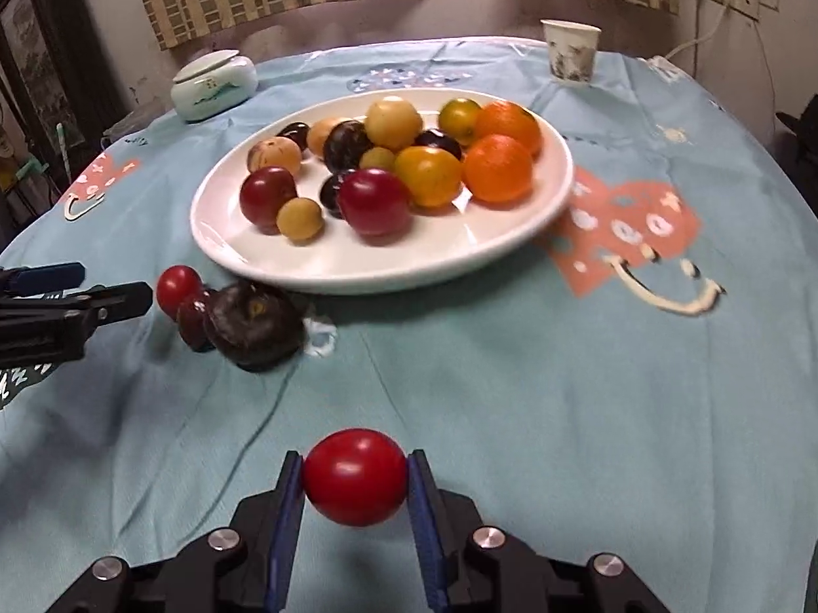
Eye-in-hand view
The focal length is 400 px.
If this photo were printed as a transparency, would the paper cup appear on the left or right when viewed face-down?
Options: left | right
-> left
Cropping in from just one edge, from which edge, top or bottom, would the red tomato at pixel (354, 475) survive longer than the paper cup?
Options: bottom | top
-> top
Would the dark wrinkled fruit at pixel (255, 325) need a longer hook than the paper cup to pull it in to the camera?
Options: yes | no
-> no
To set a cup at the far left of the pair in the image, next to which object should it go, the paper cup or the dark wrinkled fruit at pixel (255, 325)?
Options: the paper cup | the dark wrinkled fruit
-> the dark wrinkled fruit
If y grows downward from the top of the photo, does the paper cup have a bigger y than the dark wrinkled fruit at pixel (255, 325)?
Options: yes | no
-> no
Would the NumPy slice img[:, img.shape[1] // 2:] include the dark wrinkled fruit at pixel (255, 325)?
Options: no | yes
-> no
